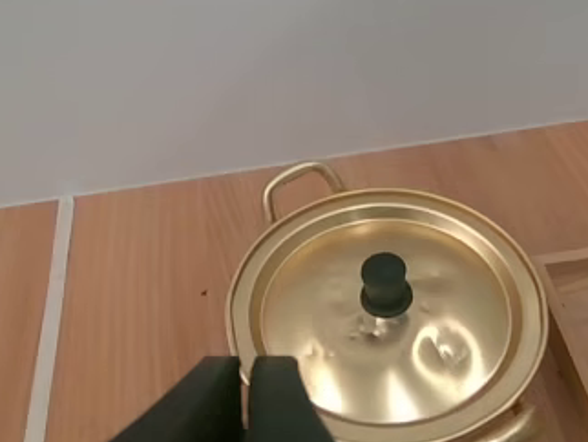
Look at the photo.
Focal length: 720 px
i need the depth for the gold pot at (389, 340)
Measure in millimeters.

362 mm from the camera.

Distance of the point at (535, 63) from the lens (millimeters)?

Around 523 mm.

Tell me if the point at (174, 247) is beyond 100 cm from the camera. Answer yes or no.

No

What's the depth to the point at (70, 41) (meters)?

I'd estimate 0.470 m.

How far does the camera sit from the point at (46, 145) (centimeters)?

Estimated at 53.1 cm.

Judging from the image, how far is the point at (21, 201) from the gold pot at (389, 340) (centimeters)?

Close to 34.4 cm.

